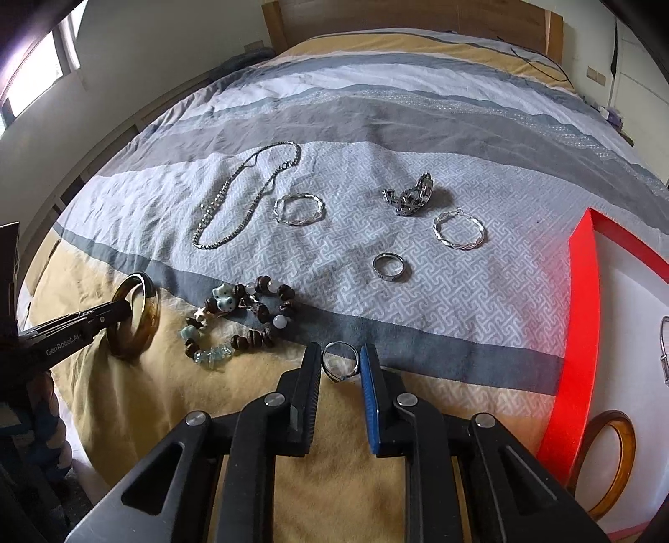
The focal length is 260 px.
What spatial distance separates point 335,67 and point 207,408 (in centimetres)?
86.6

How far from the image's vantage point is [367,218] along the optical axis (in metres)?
0.18

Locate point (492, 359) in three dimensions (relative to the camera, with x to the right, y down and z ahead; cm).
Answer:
(8.2, 4.1, 11.8)

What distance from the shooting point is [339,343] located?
137mm

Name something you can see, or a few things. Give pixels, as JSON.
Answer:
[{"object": "beaded bracelet", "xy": [238, 321]}]

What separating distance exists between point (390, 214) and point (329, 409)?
5.49 inches

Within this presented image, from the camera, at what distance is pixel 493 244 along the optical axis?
0.513ft

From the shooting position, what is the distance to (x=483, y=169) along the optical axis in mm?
196

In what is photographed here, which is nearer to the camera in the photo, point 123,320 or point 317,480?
point 317,480

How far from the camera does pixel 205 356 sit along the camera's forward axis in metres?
0.14

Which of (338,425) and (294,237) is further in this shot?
(294,237)

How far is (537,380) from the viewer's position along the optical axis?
104 millimetres

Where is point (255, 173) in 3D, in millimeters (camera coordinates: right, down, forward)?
(-90, -117, 242)

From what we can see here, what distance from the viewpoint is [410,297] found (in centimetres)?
14.7

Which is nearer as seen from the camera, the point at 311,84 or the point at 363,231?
the point at 363,231

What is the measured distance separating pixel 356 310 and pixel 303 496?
0.11 m

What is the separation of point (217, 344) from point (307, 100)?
16.85 inches

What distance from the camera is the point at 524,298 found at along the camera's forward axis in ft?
0.43
